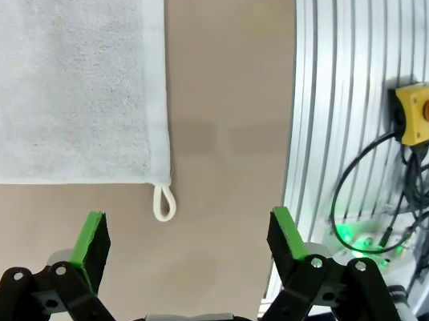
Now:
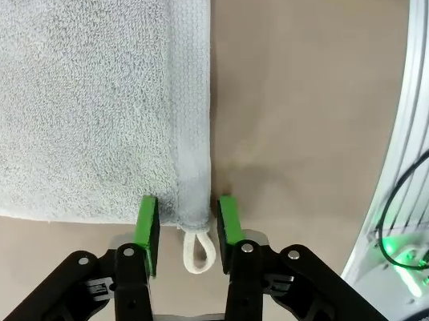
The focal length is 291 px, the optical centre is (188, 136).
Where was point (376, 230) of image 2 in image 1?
[329, 219]
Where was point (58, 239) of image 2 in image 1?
[66, 199]
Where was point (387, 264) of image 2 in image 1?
[345, 250]
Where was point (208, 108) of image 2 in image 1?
[165, 101]
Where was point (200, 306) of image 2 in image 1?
[170, 256]
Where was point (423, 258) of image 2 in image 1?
[379, 244]
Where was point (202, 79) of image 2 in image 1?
[161, 84]
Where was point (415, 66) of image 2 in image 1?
[346, 76]
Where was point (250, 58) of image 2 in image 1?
[188, 71]
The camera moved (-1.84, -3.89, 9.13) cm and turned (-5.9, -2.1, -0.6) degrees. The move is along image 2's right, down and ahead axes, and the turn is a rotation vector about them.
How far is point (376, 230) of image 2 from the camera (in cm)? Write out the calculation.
Match in image 1: (329, 219)
Lens distortion: too large to triangulate
Depth by eye ≈ 33.2 cm
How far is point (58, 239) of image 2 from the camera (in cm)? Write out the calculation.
Match in image 1: (66, 199)
Lens distortion: too large to triangulate
Depth by eye ≈ 17.6 cm
